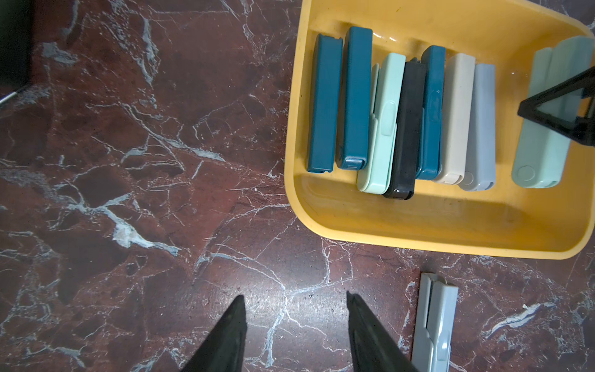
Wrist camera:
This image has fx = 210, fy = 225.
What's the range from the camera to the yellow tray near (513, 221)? Around 286 mm.
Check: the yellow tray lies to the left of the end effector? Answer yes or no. No.
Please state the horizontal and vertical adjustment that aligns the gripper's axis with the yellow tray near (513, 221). 298 mm to the right, then 83 mm down.
